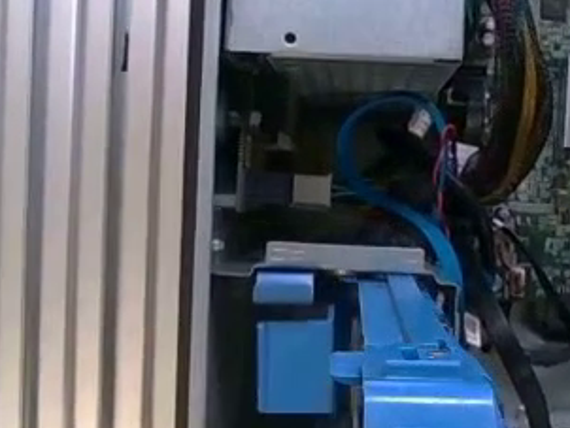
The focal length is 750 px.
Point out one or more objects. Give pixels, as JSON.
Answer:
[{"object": "looped blue cable", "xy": [401, 161]}]

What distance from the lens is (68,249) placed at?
1.244 ft

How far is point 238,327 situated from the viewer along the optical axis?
0.220 metres

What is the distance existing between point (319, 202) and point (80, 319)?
175 mm

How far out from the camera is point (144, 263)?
0.376 m

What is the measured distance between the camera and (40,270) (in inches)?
14.99

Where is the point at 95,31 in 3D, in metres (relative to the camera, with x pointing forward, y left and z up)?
(0.375, 0.093, 0.090)

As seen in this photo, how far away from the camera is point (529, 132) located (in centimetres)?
25.8

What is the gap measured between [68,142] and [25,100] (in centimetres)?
3.0

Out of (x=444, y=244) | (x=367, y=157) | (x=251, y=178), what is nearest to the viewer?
(x=251, y=178)

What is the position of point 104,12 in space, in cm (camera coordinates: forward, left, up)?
(37.5, 8.8, 10.0)

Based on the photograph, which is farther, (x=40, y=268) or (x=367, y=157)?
(x=40, y=268)

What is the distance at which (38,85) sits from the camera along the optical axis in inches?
14.90

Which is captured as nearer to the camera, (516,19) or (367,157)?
(516,19)

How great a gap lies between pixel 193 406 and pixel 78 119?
0.715 feet

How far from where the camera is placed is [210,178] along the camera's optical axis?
7.79 inches

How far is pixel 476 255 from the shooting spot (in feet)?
0.854

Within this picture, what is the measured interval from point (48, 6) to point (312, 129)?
0.571 feet
